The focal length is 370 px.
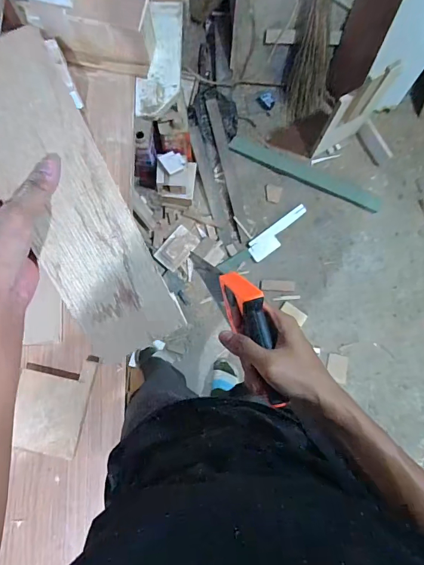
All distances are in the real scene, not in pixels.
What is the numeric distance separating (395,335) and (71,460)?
1.22m

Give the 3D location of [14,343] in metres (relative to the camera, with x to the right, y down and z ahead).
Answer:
(-0.171, 0.054, 0.322)

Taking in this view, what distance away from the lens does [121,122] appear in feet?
2.53

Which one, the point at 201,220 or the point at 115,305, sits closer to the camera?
the point at 115,305

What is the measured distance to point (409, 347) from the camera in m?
1.40

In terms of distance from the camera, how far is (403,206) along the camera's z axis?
1.46 m

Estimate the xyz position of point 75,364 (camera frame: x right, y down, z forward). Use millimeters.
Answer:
(-254, 153, 688)

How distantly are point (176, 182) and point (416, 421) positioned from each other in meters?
1.25

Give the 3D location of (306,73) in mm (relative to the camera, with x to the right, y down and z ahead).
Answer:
(346, -762, 1439)

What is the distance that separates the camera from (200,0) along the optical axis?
1.50 metres

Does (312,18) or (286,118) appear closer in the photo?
(312,18)

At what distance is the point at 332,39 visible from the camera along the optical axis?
136.9 centimetres

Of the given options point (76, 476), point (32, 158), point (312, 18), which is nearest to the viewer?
point (32, 158)

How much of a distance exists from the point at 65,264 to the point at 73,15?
561 mm

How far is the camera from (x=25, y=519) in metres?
0.65

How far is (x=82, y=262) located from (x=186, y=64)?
1451 millimetres

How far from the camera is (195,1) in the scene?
1505 millimetres

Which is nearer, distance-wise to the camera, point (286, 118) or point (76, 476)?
point (76, 476)

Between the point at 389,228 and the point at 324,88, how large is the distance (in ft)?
1.90

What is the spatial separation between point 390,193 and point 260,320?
133.0cm

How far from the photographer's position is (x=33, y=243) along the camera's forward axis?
0.35m

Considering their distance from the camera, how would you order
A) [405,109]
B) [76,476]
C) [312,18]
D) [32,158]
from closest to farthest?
[32,158] → [76,476] → [312,18] → [405,109]

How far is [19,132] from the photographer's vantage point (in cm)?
33.3
